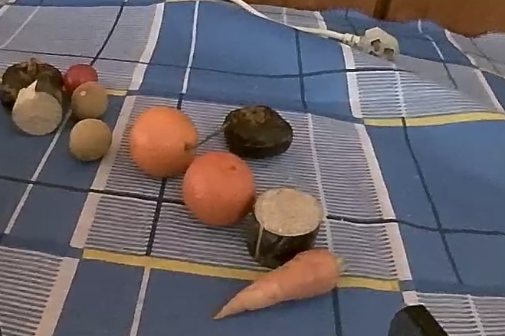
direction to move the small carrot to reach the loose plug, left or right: right
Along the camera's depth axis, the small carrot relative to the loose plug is closer.
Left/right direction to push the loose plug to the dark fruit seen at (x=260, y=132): left.
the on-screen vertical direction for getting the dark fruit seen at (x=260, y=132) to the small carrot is down
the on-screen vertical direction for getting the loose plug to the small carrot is down
